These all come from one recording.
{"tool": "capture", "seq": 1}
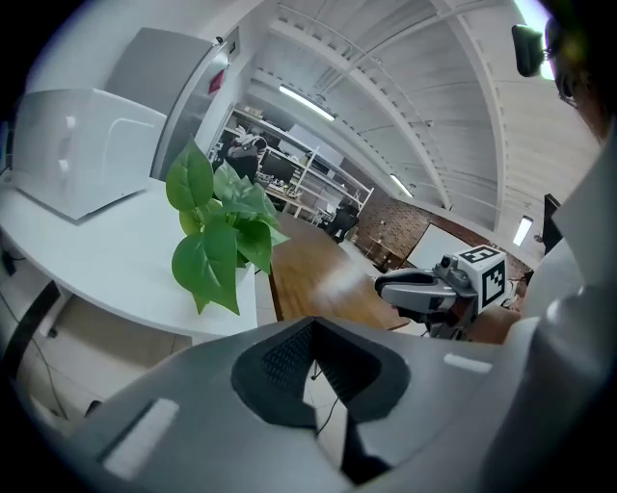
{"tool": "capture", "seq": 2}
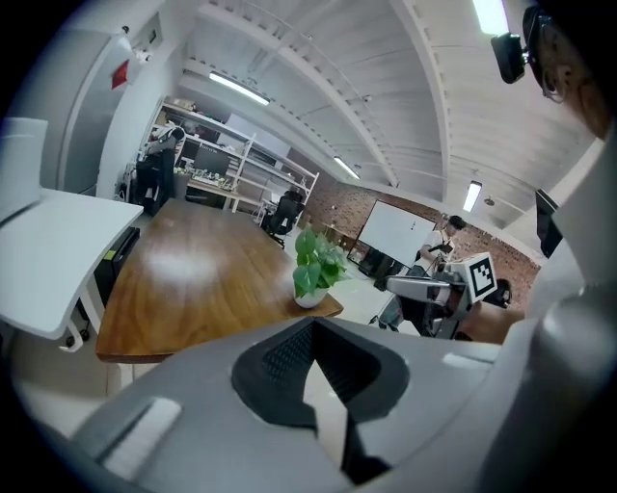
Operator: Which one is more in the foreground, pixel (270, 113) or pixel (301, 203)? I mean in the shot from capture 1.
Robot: Pixel (301, 203)
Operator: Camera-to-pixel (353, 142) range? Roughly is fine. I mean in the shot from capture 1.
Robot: 3.2 m
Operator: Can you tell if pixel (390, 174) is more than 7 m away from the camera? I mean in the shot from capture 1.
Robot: No
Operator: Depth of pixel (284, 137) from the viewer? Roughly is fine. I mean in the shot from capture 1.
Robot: 2.7 m
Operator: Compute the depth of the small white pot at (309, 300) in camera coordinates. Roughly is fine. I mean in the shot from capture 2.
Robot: 0.4 m
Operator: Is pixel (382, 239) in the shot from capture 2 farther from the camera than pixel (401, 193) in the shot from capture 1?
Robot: No
